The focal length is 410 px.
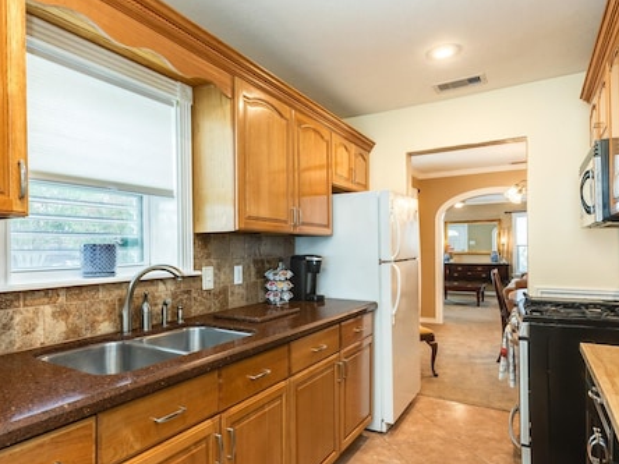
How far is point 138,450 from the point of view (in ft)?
3.60

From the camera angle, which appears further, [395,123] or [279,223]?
[395,123]

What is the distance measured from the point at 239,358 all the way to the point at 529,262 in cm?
248

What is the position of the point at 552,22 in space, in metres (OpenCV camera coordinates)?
(1.31, -1.13, 2.34)

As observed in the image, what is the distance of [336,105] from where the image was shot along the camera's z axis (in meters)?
3.52

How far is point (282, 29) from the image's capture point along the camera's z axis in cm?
231

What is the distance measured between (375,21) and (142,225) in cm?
164

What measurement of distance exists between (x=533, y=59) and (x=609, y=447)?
2.45m

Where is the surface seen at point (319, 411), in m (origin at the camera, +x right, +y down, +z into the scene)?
(0.05, 0.94, 2.09)

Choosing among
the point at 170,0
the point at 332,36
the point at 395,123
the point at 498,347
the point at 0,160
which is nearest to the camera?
the point at 0,160

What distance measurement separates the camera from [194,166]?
7.40ft

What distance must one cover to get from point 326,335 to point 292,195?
89 cm

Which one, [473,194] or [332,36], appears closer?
[332,36]

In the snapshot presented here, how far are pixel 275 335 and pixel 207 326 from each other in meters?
0.42

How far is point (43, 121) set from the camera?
1.60 m

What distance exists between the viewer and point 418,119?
140 inches

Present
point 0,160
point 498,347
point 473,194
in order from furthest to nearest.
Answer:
point 473,194, point 498,347, point 0,160

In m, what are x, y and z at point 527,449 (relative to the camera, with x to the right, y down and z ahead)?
(1.16, 1.16, 2.18)

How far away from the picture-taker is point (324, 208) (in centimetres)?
290

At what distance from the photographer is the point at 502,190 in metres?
6.63

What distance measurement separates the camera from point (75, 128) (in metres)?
1.73

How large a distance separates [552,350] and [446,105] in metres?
2.12
